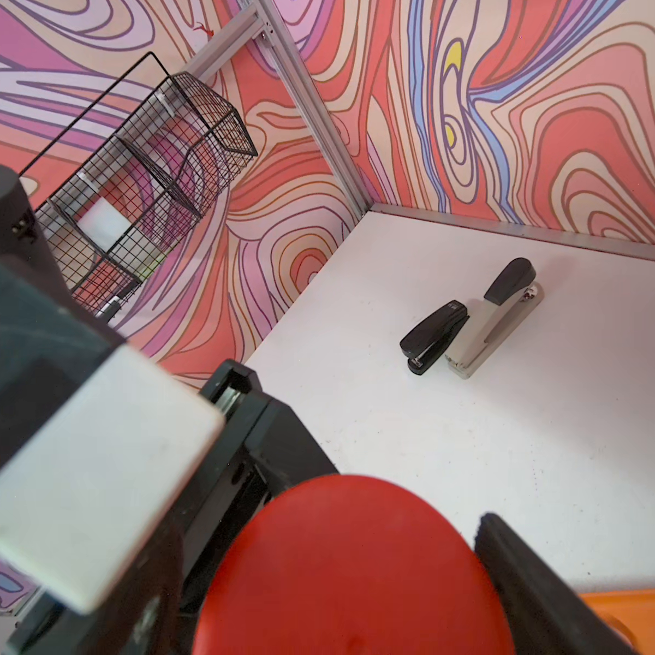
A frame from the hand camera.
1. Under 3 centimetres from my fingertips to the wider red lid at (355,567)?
yes
